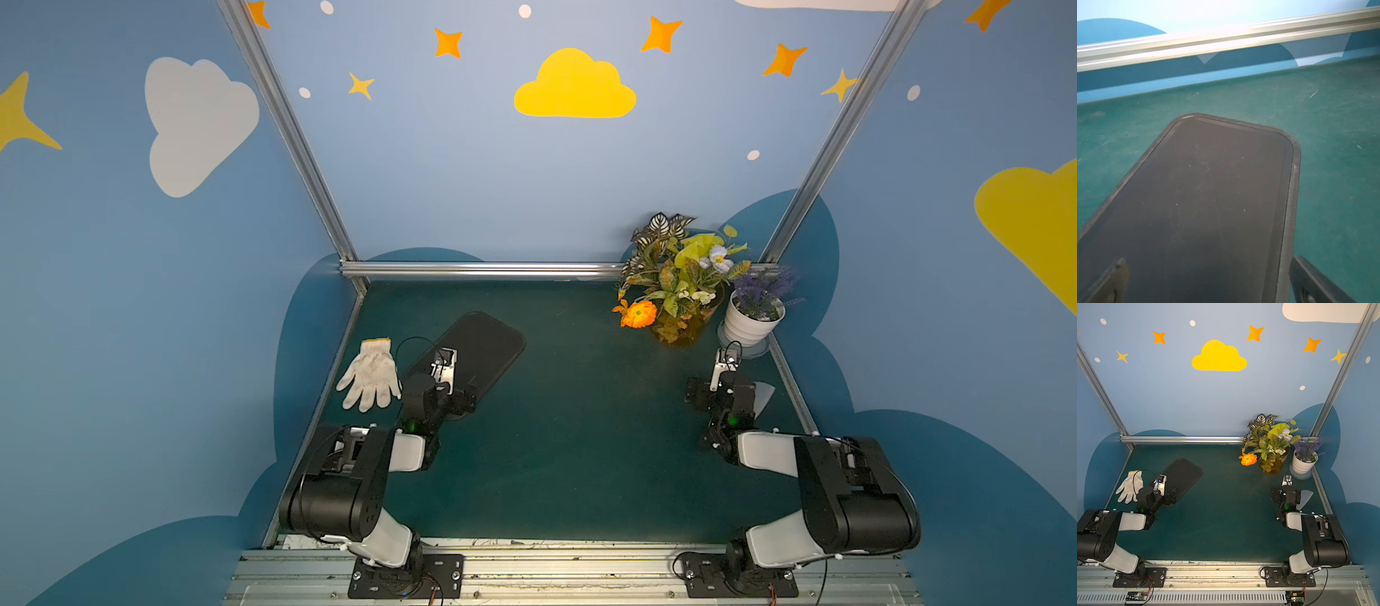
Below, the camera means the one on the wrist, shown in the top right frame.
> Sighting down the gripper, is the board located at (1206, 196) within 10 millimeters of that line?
nope
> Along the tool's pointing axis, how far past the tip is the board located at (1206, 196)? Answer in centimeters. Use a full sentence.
Along the gripper's pointing direction, the board located at (1206, 196) lies ahead of the fingertips by 8.8 centimeters.
